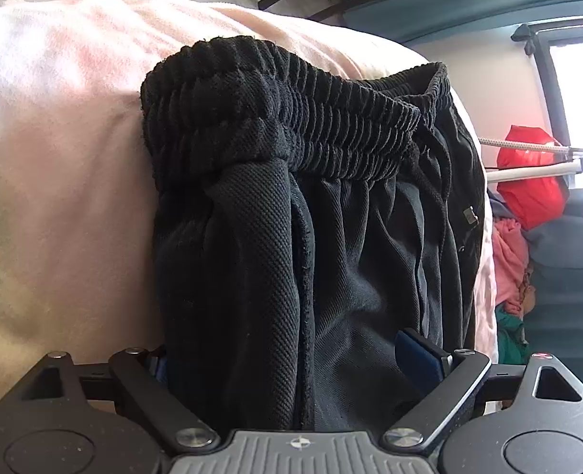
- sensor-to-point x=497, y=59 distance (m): 1.390
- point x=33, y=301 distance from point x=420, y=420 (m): 0.122
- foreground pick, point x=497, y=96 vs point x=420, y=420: point x=420, y=420
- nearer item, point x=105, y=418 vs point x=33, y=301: point x=105, y=418
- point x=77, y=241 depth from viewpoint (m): 0.115
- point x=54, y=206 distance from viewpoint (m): 0.109
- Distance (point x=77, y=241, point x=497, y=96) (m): 1.840
